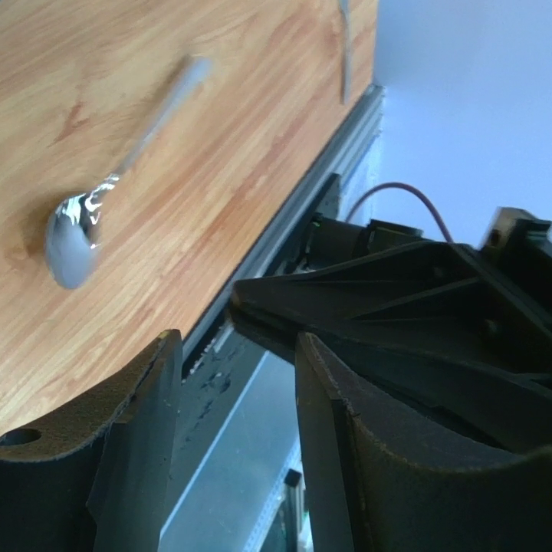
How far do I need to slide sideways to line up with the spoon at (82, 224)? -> Approximately 8.1 centimetres left.
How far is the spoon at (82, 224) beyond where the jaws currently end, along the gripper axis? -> 10.4 centimetres in the pointing direction.
